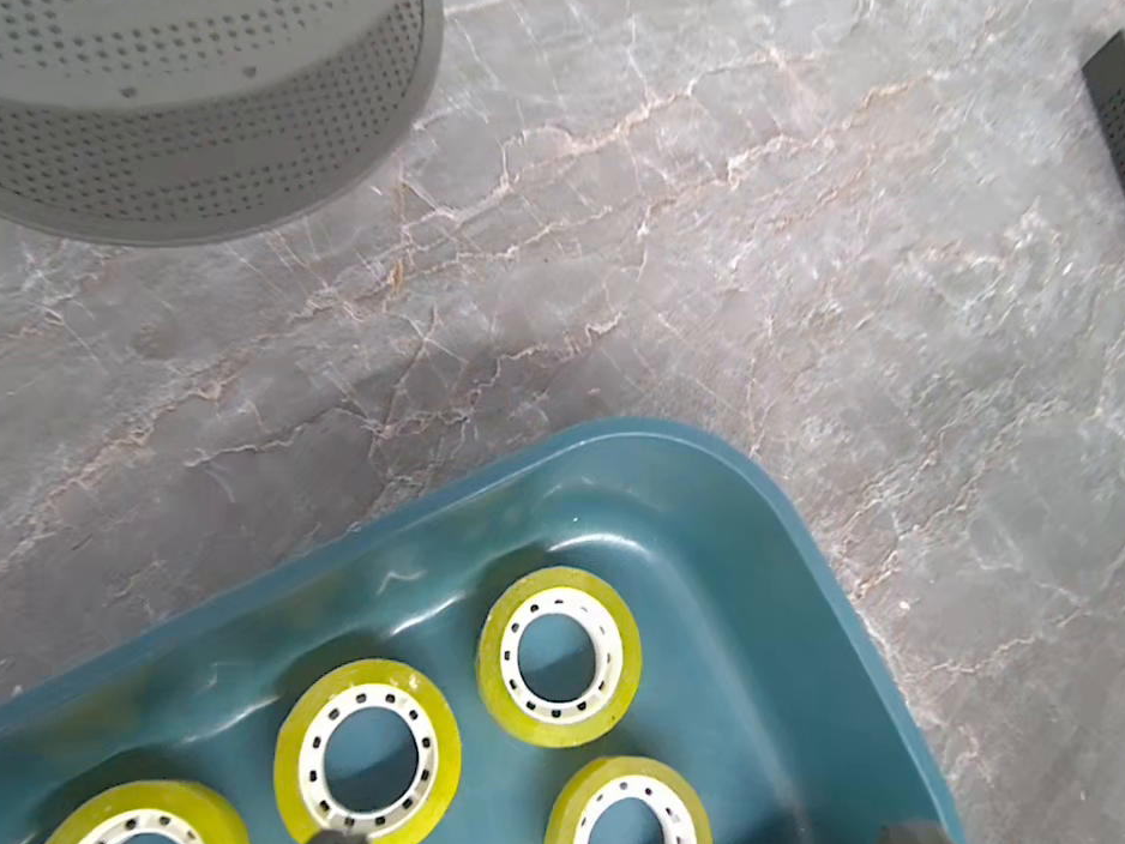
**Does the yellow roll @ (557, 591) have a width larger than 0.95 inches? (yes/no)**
yes

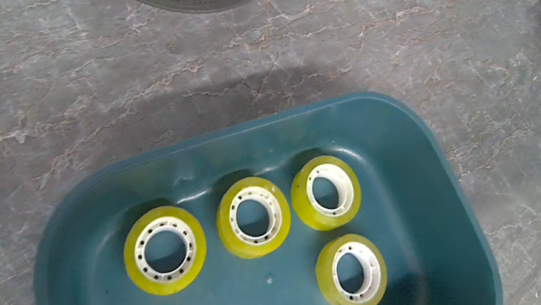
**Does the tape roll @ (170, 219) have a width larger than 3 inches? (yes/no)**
no

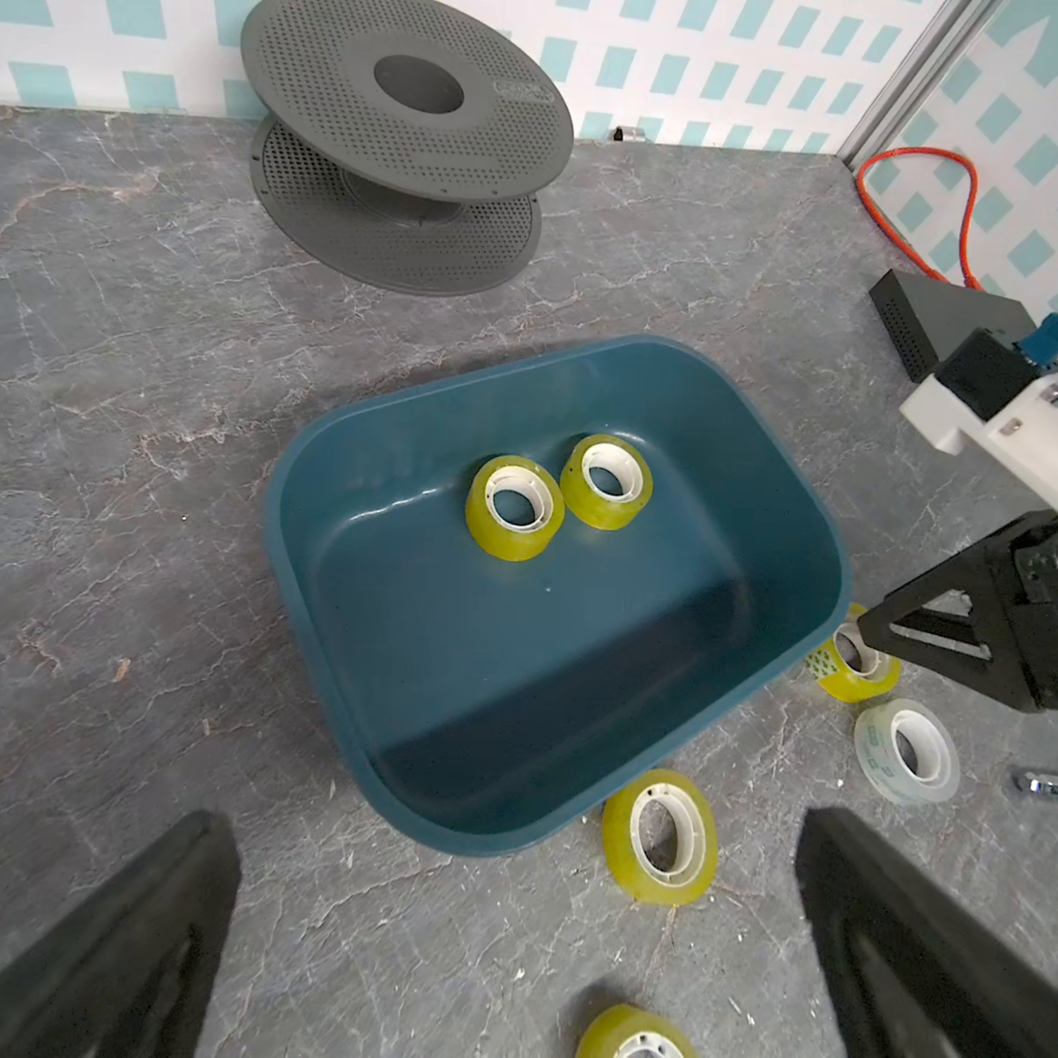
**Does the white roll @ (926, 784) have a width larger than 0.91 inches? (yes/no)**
yes

